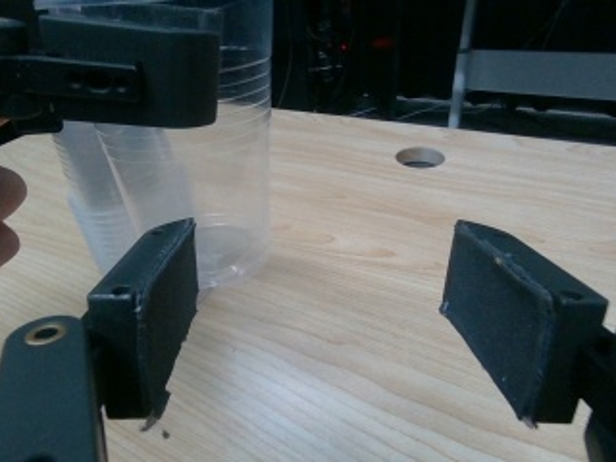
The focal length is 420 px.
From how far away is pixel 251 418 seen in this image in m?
0.220

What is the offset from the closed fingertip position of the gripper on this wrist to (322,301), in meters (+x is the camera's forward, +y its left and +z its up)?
(0.175, -0.008, -0.042)

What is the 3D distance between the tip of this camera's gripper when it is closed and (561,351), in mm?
60

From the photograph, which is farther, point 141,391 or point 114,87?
point 114,87

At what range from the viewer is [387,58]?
1708mm

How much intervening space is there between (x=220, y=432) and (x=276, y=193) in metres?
0.242

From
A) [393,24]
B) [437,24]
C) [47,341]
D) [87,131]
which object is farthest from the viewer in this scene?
[437,24]

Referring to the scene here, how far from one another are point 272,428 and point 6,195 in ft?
0.538

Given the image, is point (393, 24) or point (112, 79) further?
point (393, 24)

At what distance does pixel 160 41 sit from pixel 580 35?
1.986m

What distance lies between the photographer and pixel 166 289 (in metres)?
0.081

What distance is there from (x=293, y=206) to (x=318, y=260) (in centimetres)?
8.1

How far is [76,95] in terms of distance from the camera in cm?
9.4

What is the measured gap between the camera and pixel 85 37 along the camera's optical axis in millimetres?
91

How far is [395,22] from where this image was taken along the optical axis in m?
1.535

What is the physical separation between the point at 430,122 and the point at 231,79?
192.0 centimetres

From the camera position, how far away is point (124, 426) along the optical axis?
0.717 ft

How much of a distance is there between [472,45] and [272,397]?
1.696 metres

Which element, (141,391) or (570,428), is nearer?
(141,391)

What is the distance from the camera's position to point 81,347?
0.062 m

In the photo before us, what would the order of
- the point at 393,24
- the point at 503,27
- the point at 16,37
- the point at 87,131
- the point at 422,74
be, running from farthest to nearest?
the point at 422,74
the point at 503,27
the point at 393,24
the point at 87,131
the point at 16,37

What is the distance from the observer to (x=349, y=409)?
22.3cm

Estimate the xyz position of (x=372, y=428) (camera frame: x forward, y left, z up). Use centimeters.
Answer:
(21.4, -3.2, -10.0)

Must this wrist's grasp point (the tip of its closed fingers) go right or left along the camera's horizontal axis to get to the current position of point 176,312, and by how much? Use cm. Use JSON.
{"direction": "left", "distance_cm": 2.9}

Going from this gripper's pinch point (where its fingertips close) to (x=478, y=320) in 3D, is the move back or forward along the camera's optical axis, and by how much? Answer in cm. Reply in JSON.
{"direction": "back", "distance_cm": 2.1}

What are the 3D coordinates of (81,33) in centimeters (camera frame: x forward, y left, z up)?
(9.0, 5.1, 4.4)

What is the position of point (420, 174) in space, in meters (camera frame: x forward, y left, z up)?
(0.422, -0.110, 0.056)
